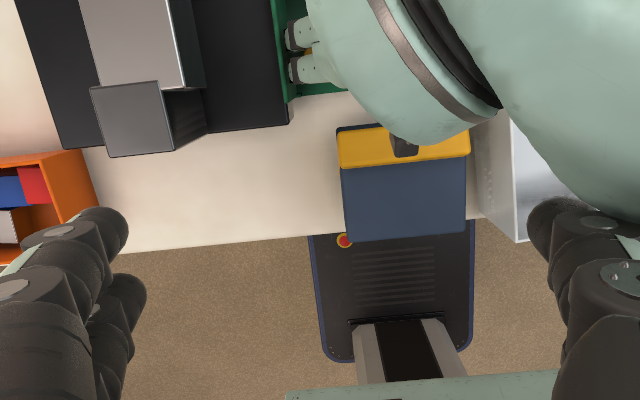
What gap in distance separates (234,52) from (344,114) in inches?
6.80

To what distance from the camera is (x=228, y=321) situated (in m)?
1.485

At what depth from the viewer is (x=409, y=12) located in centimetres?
10.1

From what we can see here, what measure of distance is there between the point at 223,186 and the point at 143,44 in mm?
264

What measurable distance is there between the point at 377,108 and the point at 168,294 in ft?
4.966

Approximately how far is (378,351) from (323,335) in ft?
0.710

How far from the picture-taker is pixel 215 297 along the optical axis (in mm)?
1451

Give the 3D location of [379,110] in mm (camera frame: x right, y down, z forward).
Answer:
(19, -28, 119)

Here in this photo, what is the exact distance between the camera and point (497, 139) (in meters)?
0.437

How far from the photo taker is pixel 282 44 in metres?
0.368

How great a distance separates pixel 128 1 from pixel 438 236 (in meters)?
0.968

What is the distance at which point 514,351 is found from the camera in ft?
4.984

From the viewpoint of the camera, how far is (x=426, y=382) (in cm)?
55.1

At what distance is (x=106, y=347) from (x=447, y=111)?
0.421ft

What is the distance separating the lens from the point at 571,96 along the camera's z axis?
0.311 ft

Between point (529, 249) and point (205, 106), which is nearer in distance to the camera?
point (205, 106)

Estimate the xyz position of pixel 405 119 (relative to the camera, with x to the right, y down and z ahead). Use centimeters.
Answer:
(2.7, -2.6, 12.0)

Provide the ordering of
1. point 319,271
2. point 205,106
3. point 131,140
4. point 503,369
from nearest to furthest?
point 131,140, point 205,106, point 319,271, point 503,369

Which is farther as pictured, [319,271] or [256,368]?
[256,368]

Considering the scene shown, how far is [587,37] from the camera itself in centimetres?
8.8

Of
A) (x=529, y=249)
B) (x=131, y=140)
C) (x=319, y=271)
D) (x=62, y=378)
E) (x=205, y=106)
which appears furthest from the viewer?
(x=529, y=249)

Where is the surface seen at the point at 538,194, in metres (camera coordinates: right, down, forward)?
(0.312, -0.008, 0.534)

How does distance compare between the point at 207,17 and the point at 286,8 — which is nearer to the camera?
the point at 207,17
